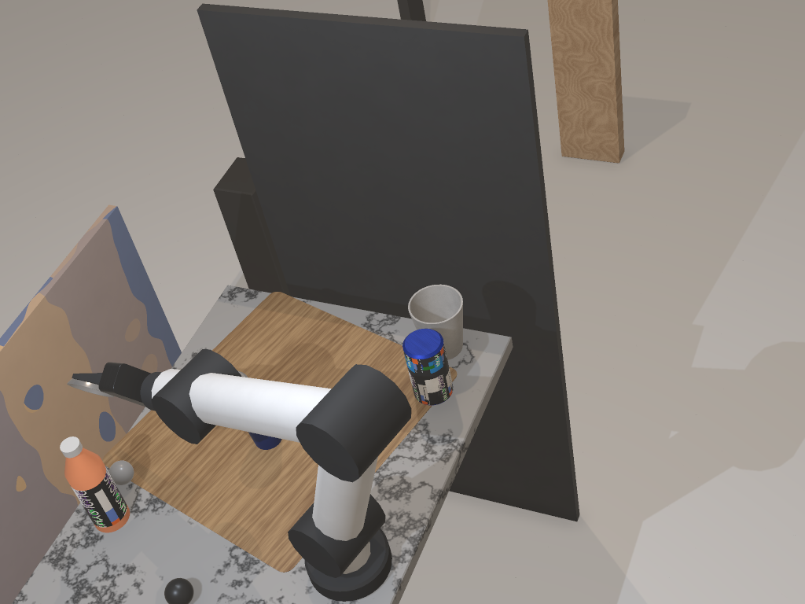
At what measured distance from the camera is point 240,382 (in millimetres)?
1623

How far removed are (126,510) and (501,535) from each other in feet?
3.535

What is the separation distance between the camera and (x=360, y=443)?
4.515 feet

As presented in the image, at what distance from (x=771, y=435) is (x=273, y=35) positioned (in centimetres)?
153.4

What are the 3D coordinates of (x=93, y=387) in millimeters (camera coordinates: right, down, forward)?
(-497, 137, 1919)

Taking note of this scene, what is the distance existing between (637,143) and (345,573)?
2238 mm

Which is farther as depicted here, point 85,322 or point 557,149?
point 557,149

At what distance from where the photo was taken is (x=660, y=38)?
398.1 cm

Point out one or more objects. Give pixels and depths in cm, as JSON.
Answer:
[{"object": "cup", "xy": [439, 310], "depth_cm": 203.4}, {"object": "ball", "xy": [178, 591], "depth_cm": 173.7}]

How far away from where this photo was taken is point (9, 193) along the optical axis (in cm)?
397.9

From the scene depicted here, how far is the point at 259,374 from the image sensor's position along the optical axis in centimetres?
207.1

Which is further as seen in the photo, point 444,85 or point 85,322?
point 85,322

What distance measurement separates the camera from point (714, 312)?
3086 millimetres

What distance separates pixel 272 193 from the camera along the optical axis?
2301 mm

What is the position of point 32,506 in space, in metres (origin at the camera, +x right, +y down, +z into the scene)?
(-0.665, 0.368, 2.142)

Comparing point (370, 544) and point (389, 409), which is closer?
point (389, 409)

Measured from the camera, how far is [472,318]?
233.6cm

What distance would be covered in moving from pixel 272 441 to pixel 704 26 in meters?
2.652
